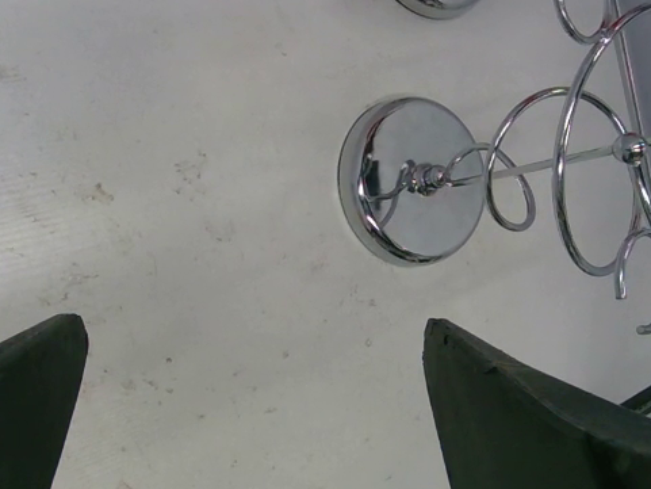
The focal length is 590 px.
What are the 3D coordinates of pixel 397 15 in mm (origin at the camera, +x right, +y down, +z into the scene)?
(62, -202, 530)

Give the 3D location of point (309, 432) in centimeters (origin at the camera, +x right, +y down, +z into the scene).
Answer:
(-1.4, 15.2, 47.1)

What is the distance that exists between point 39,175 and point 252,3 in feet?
0.70

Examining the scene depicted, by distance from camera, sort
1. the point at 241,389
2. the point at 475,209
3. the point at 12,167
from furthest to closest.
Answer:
the point at 475,209 > the point at 241,389 > the point at 12,167

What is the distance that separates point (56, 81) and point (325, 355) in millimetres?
288

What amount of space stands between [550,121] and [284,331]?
362 millimetres

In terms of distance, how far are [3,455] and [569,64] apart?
66.5cm

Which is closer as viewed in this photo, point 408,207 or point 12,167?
point 12,167

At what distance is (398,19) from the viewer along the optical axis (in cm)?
53.1

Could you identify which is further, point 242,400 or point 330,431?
point 330,431

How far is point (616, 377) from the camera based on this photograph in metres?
0.66

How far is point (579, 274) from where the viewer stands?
0.64 meters

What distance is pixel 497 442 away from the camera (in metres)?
0.10

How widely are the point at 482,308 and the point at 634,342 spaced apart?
23.0 cm

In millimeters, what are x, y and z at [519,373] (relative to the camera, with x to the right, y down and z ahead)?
(34, 23, 106)

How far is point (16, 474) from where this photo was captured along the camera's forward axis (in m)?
0.10

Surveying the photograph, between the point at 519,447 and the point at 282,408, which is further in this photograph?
the point at 282,408

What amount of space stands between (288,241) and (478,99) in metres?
0.25

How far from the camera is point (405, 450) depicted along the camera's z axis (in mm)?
518

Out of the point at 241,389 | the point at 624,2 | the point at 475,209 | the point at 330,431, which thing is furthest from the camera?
the point at 624,2

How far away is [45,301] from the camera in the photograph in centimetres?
37.5

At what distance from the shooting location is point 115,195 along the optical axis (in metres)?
0.40

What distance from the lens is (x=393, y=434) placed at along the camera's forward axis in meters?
0.51
